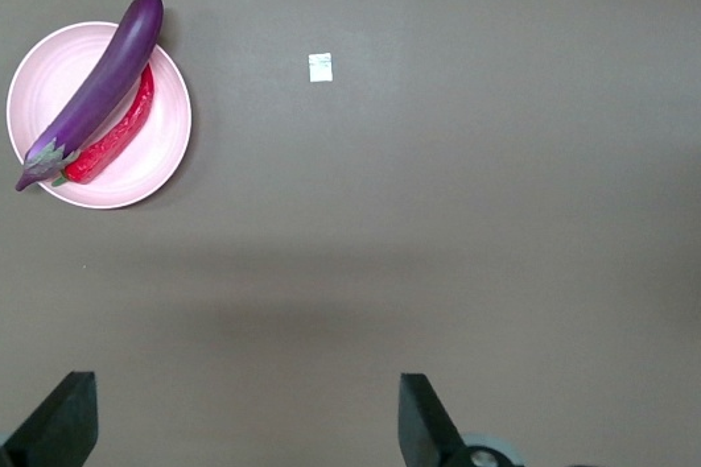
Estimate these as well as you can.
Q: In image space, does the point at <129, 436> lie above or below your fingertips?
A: below
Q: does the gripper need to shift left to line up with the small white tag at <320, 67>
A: no
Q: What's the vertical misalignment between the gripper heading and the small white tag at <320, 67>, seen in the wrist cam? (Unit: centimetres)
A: up 16.1 cm
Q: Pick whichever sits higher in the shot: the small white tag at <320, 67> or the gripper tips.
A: the small white tag at <320, 67>
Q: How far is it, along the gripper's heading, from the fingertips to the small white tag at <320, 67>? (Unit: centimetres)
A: 41.4 cm
